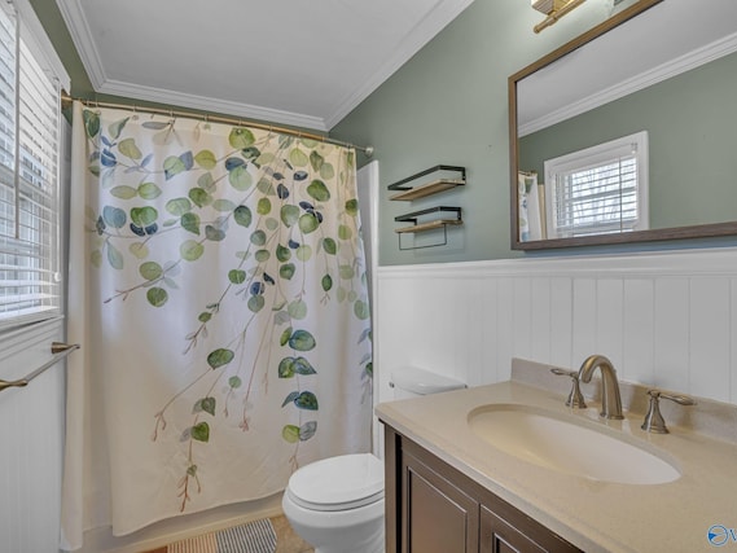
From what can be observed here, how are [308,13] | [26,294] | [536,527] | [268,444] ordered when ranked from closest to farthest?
[536,527] < [26,294] < [308,13] < [268,444]

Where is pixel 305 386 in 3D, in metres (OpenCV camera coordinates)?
(-0.34, 0.59, 2.16)

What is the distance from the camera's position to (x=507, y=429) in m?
1.10

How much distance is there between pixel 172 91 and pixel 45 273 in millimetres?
1478

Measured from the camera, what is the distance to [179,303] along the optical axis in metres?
1.88

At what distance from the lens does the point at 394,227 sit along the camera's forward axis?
2118 mm

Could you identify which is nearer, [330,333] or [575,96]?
[575,96]

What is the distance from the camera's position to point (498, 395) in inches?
48.0

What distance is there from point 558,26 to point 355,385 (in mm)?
1869

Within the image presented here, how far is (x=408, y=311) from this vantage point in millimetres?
1962

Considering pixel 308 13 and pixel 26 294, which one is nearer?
pixel 26 294

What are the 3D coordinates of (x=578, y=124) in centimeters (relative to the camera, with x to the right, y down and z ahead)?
(62, -45, 118)

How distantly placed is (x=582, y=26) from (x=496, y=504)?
4.28 ft

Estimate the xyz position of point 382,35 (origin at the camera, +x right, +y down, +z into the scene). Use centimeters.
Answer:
(7, -112, 187)

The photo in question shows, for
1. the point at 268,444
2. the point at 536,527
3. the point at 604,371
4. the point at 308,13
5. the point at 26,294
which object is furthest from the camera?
the point at 268,444

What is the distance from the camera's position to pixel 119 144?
69.9 inches

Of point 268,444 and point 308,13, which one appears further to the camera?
point 268,444

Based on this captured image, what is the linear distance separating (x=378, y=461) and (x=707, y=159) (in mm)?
1510

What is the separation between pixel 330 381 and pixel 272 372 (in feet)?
1.12

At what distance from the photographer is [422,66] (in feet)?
6.17

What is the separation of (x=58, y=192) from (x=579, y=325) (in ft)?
6.26

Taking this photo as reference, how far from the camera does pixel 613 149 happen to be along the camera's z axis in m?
1.08

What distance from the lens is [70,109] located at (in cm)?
173
